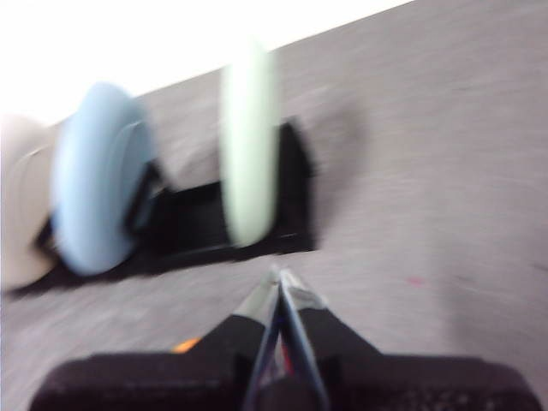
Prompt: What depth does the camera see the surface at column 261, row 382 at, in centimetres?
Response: 8.8 cm, roughly.

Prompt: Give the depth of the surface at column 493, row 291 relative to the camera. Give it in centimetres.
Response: Roughly 28.6 cm from the viewpoint.

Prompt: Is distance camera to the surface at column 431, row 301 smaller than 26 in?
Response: yes

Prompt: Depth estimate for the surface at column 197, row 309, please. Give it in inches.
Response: I'd estimate 14.7 in.

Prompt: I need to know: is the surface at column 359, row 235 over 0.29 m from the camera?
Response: yes

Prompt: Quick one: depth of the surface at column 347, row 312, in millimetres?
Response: Maybe 317 mm.

